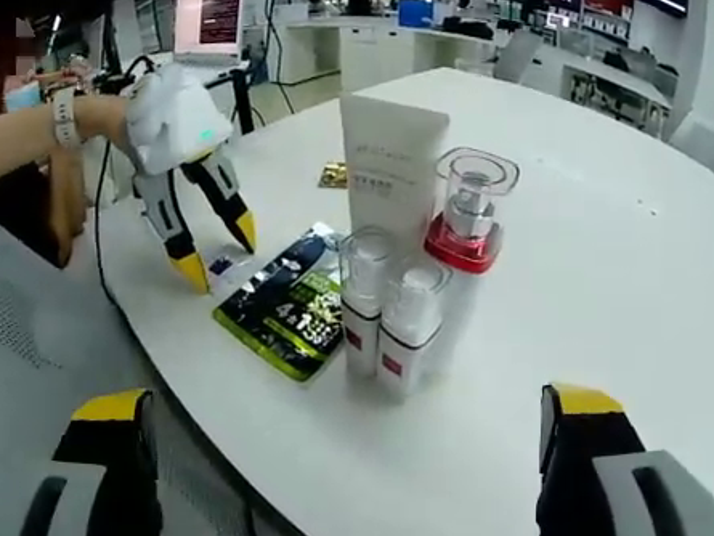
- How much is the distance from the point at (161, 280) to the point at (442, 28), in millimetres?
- About 2728 millimetres.
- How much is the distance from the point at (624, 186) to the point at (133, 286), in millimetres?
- About 756 millimetres.
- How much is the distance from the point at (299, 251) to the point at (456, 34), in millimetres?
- About 2450 millimetres.
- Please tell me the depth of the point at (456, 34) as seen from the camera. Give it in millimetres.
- The depth is 1966 millimetres.
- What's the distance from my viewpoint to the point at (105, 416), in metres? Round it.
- About 0.07 metres.
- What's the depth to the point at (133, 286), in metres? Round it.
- 0.32 metres or so.
